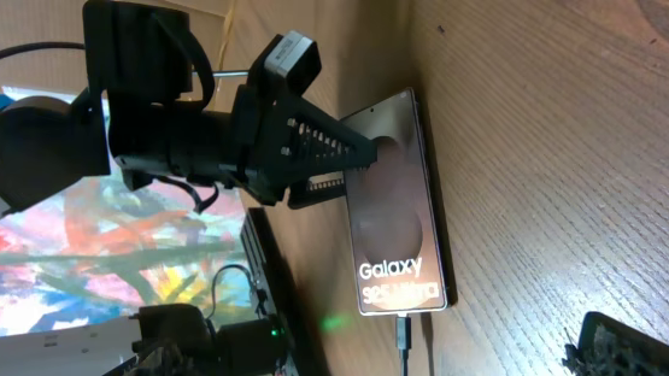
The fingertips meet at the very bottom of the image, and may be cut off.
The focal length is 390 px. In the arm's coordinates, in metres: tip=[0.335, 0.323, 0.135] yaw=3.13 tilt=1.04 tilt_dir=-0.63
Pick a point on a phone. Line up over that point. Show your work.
Phone: pixel (395, 242)
Going straight down, the gripper lands at: (622, 309)
Gap right in the picture ≈ -0.146 m
Gap up in the picture ≈ 0.033 m
Picture right, in the arm's axes = (cos(yaw), sin(yaw)) = (cos(3.13), sin(3.13)) = (-1.000, 0.012)
Picture up, in the arm's axes = (-sin(yaw), cos(yaw)) = (-0.012, -1.000)
Move = gap right × picture right + gap up × picture up = -0.146 × (-1.000, 0.012) + 0.033 × (-0.012, -1.000) = (0.146, -0.035) m
Goal = tip + move = (0.335, 0.323) + (0.146, -0.035) = (0.481, 0.288) m
Distance to move = √(0.146² + (-0.035)²) = 0.150 m
Lined up before the move (within 0.02 m)? 0.150 ≥ 0.02, so no
